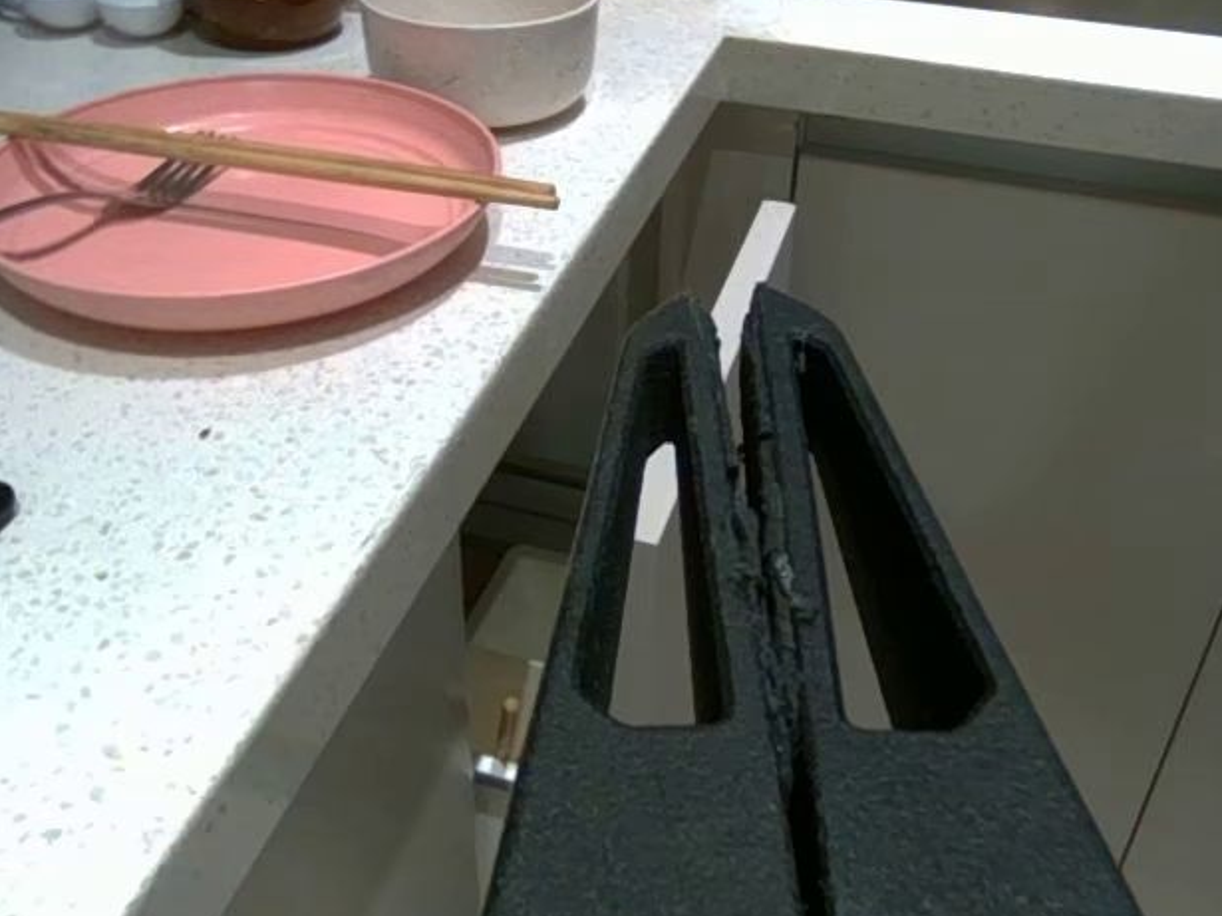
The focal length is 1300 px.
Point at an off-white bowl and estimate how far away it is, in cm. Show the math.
Location: (491, 46)
Edges: (364, 40), (595, 40)
Span in pixels = 595 - 364 = 231 px
Physical span ≈ 10.4 cm
Distance from the camera = focal length * physical span / span in pixels = 1300 * 10.4 / 231 = 58.5 cm
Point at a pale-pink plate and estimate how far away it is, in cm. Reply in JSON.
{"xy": [279, 249], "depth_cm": 48.4}
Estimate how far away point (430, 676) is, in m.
0.50
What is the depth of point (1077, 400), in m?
0.82
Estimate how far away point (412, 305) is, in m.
0.46
